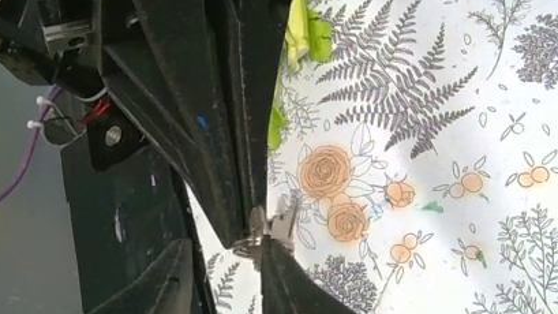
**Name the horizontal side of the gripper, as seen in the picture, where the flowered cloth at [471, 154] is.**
Right

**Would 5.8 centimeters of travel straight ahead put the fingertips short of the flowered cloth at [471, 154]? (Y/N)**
Y

